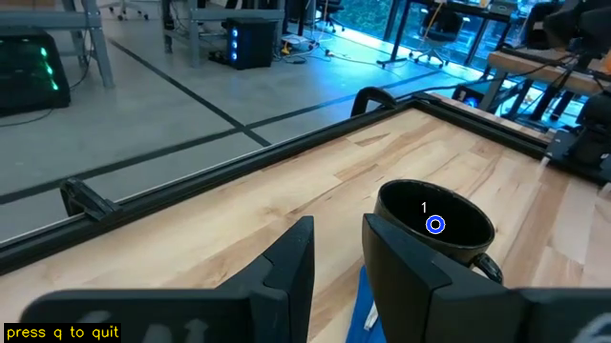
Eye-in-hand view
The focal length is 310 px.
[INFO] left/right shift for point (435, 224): Right 5.2 inches.
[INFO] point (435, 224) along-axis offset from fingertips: 8.3 inches.
